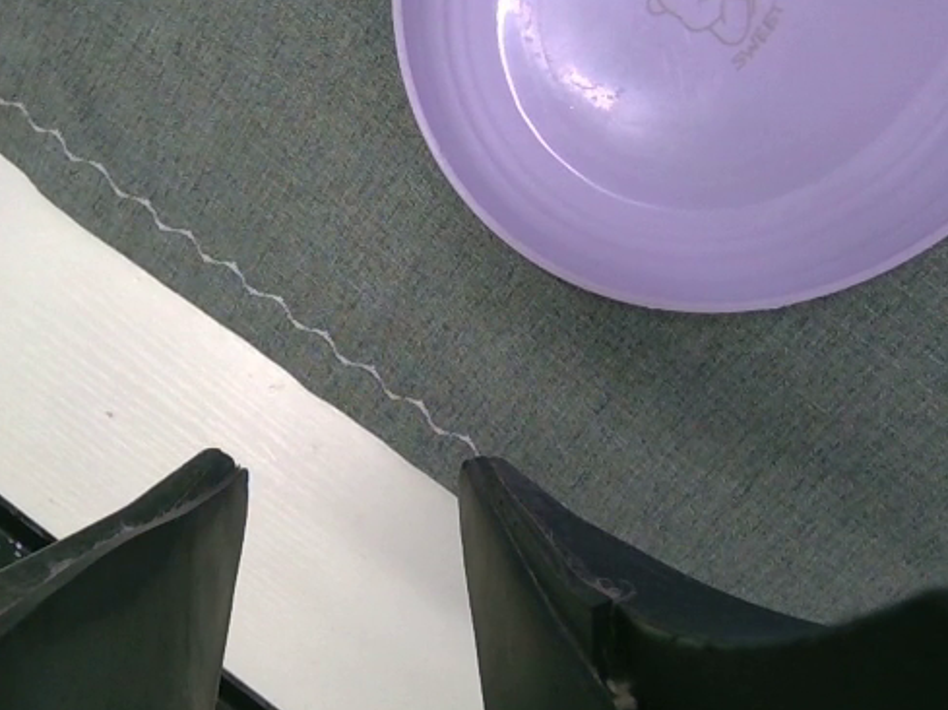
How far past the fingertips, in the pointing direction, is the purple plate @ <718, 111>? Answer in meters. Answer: The purple plate @ <718, 111> is 0.14 m ahead.
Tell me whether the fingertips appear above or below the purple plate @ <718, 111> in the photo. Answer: In the photo, the fingertips are below the purple plate @ <718, 111>.
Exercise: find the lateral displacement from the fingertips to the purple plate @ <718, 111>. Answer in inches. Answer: Just about 5 in right.
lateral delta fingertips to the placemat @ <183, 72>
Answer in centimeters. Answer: Maybe 6 cm left.
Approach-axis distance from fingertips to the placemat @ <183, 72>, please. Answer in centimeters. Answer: 19 cm from the fingertips.
